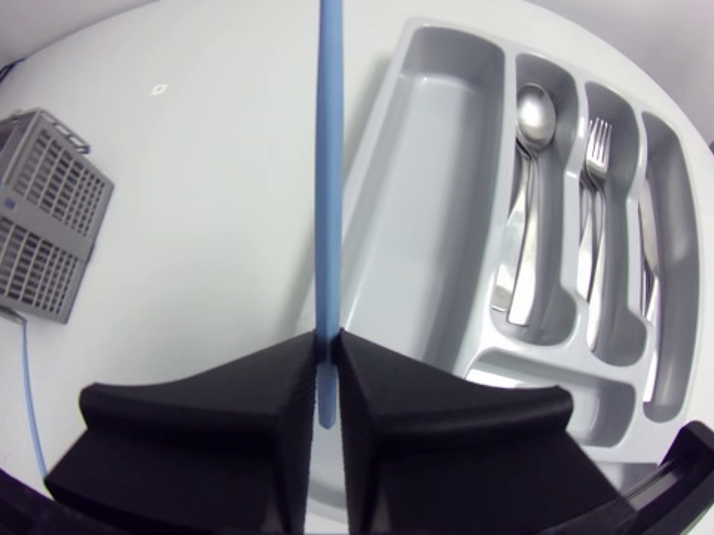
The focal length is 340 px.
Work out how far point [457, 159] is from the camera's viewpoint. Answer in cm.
Around 24.4cm.
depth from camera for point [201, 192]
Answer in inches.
9.7in, roughly.
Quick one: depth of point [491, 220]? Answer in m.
Approximately 0.176m.
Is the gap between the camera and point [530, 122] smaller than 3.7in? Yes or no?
No
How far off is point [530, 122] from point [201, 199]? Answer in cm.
My estimate is 27.3cm.
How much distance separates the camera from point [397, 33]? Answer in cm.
The camera is 29.8cm from point [397, 33].
